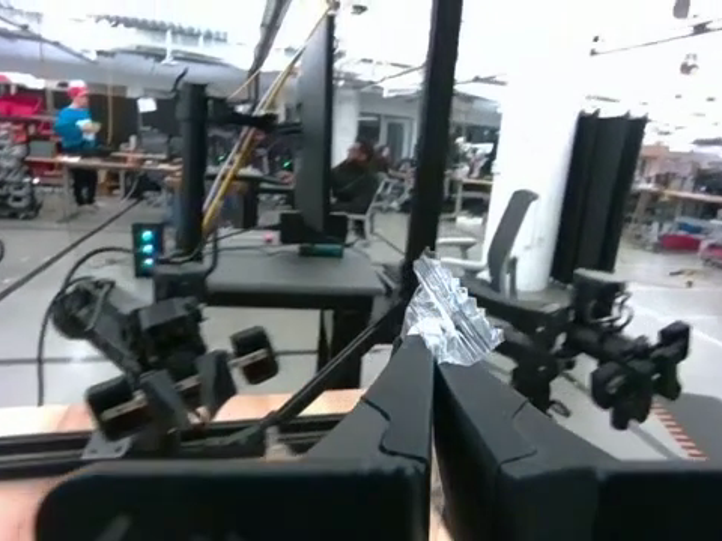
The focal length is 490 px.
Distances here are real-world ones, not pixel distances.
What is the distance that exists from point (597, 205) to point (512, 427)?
424.8cm

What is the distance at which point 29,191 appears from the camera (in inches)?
202.98

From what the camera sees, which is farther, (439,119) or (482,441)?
(439,119)

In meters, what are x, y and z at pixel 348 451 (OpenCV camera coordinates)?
(-0.002, 0.022, 0.060)

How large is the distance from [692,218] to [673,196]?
1.122 feet

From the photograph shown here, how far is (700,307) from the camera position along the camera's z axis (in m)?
4.292

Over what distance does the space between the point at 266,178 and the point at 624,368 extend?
3.140 m

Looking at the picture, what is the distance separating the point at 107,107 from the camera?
4947 millimetres

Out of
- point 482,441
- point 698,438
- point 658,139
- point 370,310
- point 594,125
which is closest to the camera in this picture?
point 482,441

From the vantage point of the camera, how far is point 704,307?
430.3 cm

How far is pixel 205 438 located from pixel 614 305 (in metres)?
0.640

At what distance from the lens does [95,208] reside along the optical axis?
221.12 inches

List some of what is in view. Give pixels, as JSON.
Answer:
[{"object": "clear wrapper", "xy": [448, 319]}]

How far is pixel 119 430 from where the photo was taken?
0.507 meters

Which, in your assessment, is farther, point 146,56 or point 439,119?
point 146,56

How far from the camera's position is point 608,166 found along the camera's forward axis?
12.339 ft

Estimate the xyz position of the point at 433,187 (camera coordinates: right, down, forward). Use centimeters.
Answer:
(10.0, -11.4, 66.1)

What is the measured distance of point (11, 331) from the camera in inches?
117.80
